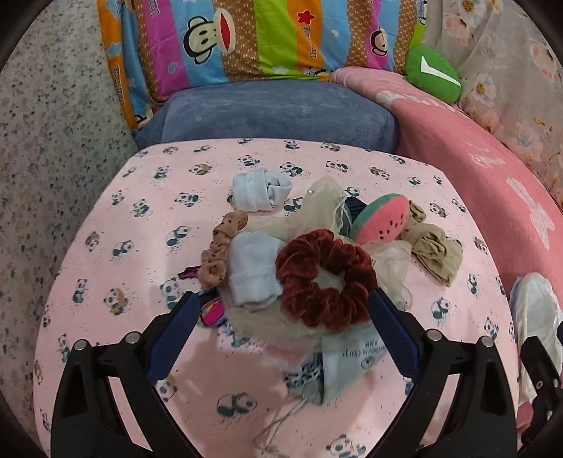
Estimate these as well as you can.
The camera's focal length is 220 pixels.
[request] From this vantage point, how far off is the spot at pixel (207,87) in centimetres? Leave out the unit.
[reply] 63.0
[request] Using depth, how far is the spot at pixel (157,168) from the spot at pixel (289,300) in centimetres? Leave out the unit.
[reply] 32.8
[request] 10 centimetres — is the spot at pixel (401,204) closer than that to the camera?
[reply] No
